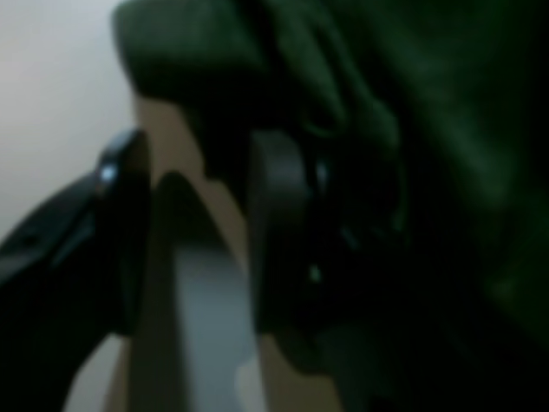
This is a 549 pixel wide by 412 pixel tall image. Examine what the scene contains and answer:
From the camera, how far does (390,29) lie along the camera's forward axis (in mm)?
120

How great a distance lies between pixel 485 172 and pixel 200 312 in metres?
0.07

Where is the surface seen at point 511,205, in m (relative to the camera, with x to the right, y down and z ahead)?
(0.054, 0.000, 0.116)

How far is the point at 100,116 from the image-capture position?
120 mm

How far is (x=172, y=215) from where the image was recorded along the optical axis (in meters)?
0.12

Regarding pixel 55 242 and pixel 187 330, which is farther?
pixel 187 330

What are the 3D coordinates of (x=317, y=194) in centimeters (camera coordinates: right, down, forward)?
(0.8, -0.2, 8.8)

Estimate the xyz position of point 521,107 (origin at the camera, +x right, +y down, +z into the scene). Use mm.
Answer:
(60, -24, 124)

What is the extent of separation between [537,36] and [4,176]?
0.457 feet

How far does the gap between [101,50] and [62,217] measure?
63 millimetres

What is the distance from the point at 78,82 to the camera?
0.396ft

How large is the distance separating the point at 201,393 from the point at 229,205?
0.151 ft

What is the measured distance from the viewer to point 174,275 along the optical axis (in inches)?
4.53

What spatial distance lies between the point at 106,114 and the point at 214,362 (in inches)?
2.72

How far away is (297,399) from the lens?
0.370ft

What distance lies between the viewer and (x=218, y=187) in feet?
0.38

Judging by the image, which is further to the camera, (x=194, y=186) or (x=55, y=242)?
(x=194, y=186)

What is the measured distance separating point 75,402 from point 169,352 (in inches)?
1.00

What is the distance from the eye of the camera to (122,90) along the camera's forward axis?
121mm

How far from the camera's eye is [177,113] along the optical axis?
11.9 cm
